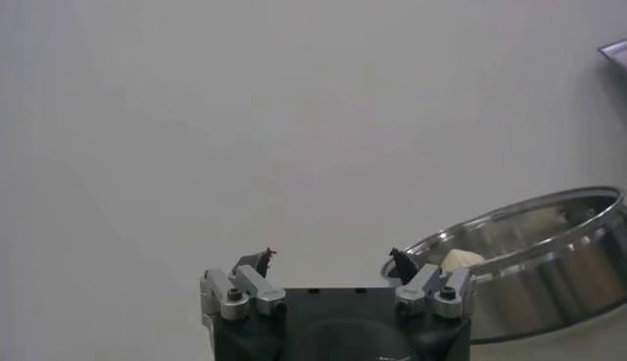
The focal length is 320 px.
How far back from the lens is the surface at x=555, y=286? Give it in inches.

10.6 inches.

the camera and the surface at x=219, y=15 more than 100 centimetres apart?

No.

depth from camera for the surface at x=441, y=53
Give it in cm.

86.6 centimetres.

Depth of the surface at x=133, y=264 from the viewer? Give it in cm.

68.5 centimetres.

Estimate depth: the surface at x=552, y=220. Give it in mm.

439 millimetres.

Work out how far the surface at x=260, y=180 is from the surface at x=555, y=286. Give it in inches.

23.0 inches.

